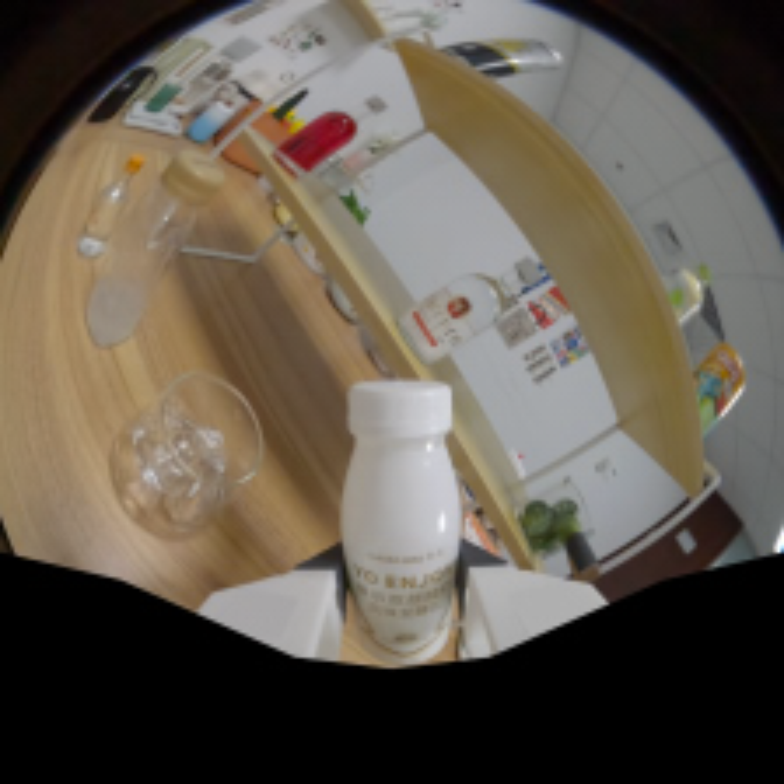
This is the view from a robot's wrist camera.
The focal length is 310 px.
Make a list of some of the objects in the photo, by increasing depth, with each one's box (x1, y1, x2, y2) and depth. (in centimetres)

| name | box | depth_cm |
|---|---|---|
| clear glass cup | [108, 371, 262, 539] | 16.9 |
| clear glass bottle | [399, 259, 528, 364] | 17.6 |
| green potted plant | [518, 494, 598, 581] | 19.6 |

